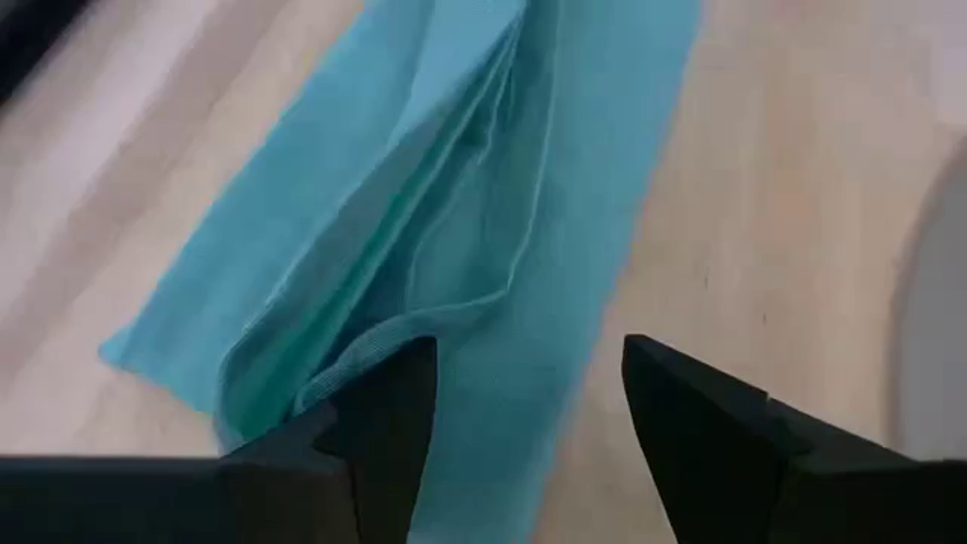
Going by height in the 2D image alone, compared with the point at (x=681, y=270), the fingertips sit lower.
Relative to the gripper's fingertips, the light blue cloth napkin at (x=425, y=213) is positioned 2.9 cm to the left, 2.3 cm up and 4.6 cm forward.
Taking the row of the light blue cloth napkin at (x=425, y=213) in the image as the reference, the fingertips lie below it.
